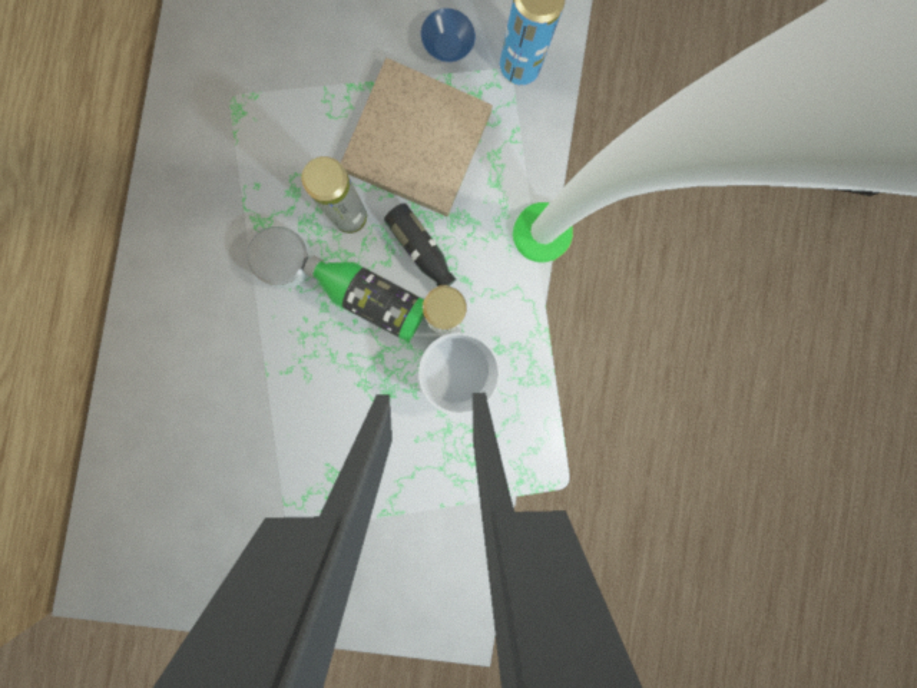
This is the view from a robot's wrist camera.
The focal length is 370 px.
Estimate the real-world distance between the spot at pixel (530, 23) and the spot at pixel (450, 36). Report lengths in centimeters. 16.1
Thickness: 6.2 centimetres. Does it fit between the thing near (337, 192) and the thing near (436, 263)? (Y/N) N
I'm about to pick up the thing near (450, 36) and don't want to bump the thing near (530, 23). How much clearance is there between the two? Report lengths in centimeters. 4.2
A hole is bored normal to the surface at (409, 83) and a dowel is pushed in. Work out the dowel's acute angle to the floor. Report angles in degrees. 90
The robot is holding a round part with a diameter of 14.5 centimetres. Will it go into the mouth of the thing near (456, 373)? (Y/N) N
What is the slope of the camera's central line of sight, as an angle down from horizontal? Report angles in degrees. 87
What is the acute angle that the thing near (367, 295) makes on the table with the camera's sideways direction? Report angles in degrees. 28
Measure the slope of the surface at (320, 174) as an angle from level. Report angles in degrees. 0
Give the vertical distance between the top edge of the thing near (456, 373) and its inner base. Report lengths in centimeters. 7.9
